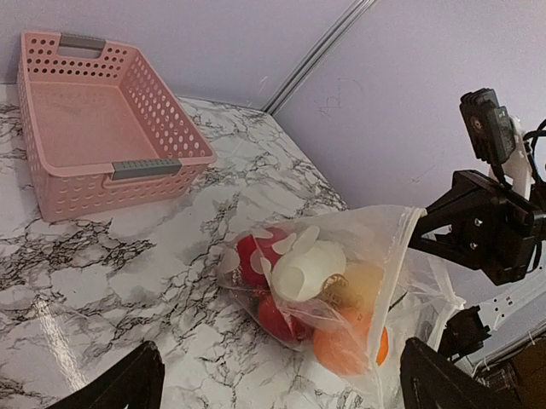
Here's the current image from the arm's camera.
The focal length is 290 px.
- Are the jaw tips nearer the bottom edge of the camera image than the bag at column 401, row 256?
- yes
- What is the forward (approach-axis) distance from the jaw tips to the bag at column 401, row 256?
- around 83 mm
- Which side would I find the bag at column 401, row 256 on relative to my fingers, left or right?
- right
